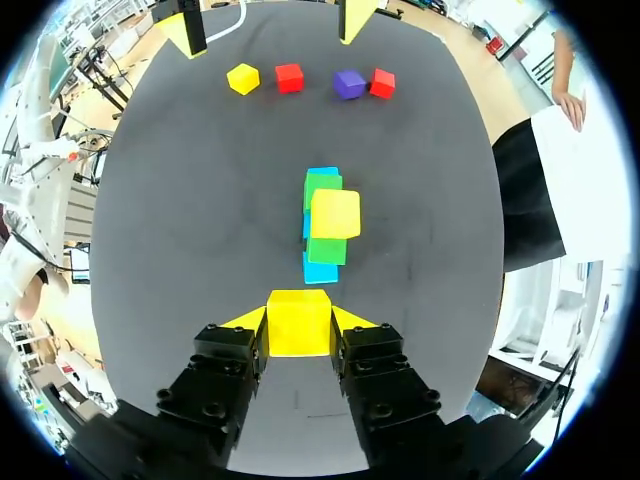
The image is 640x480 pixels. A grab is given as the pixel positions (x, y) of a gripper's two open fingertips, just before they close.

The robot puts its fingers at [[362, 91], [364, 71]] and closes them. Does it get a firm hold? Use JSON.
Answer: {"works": false, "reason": "slips"}

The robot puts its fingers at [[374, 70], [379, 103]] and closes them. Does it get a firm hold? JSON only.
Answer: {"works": true}

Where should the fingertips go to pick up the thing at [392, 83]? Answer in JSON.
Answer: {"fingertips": [[362, 81], [396, 92]]}

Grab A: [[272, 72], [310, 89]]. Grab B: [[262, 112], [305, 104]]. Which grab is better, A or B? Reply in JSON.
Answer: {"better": "A", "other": "misses"}

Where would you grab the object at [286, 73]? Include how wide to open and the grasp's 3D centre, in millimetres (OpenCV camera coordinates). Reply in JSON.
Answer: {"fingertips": [[269, 85], [308, 79]], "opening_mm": 53, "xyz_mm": [-24, -203, 232]}

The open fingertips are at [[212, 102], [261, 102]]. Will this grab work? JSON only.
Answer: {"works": false, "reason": "misses"}

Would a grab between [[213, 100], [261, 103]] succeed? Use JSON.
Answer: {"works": false, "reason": "misses"}

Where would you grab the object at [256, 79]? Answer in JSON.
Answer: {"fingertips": [[222, 82], [269, 83]]}

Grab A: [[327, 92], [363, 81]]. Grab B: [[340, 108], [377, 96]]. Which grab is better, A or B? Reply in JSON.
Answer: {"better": "A", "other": "slips"}

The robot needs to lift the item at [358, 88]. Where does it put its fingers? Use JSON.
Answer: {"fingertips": [[328, 74], [362, 105]]}

